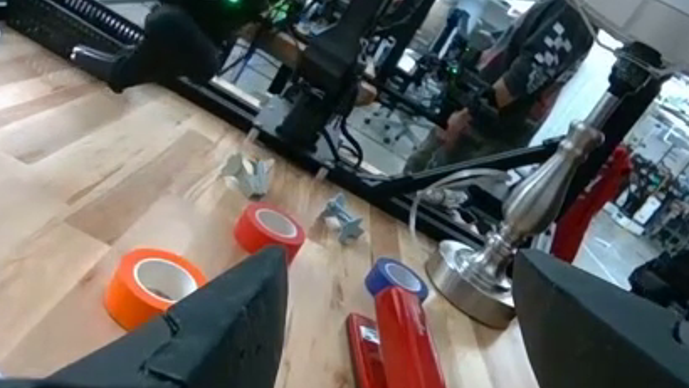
Depth to the surface at [647, 237], please. Reply in plain English.
I'd say 165.8 in.
Depth to the table near [330, 367], please. Reply in plain English.
I'd say 16.5 in.
Depth to the surface at [325, 120], please. Reply in plain English.
I'd say 30.1 in.
Depth to the surface at [362, 71], please. Reply in plain English.
I'd say 28.8 in.
Depth to the surface at [678, 141], please. Reply in plain English.
I'd say 166.2 in.
Depth to the surface at [147, 232], please. Reply in plain English.
I'd say 17.3 in.
Answer this for the image: the surface at [315, 118] closer to the camera than the surface at [178, 27]? (yes/no)
No.
